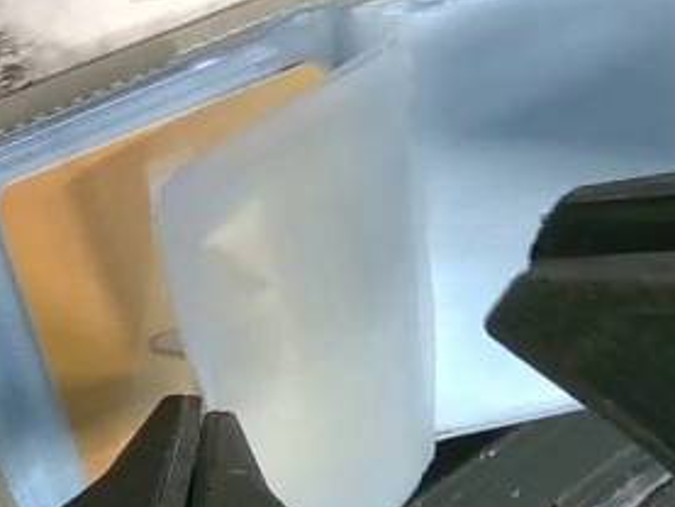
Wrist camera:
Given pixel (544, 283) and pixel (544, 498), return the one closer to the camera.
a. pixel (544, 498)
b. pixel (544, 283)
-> b. pixel (544, 283)
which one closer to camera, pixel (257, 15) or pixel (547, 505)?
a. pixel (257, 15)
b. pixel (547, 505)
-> a. pixel (257, 15)
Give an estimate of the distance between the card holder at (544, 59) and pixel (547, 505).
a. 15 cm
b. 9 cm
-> a. 15 cm
